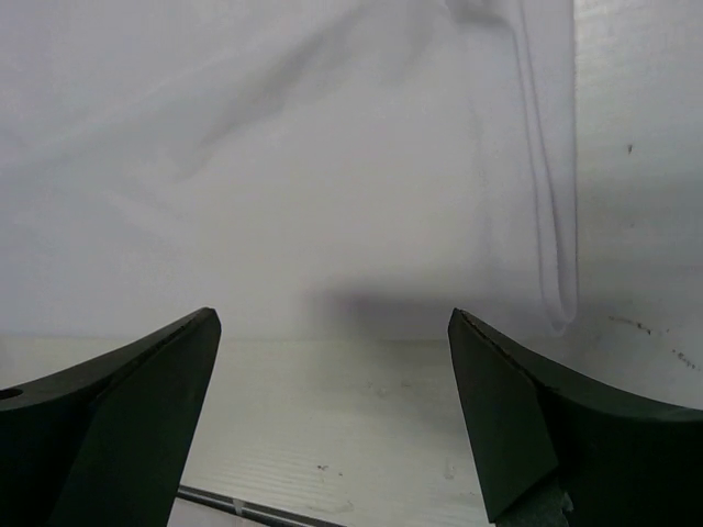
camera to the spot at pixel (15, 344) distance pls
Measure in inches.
13.9 in.
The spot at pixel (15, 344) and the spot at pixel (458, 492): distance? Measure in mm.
362 mm.
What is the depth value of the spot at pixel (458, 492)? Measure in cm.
22.0 cm.
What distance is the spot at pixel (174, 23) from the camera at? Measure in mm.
196 mm.
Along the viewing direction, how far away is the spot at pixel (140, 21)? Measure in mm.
202 mm.
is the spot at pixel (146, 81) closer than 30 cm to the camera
Yes.
